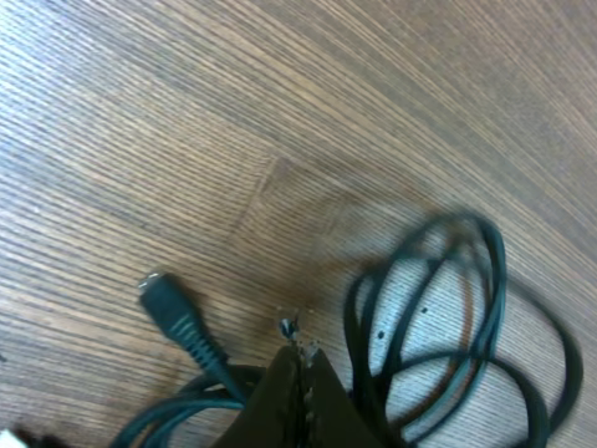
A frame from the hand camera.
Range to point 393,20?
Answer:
The estimated depth of point 393,20 from the camera is 17.7 centimetres.
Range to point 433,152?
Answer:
The estimated depth of point 433,152 from the camera is 19.5 centimetres.
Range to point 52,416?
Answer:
The estimated depth of point 52,416 from the camera is 14.8 centimetres.
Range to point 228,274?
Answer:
The estimated depth of point 228,274 from the camera is 16.5 centimetres.
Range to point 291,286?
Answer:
The estimated depth of point 291,286 from the camera is 17.7 centimetres.
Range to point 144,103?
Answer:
The estimated depth of point 144,103 from the camera is 14.4 centimetres.
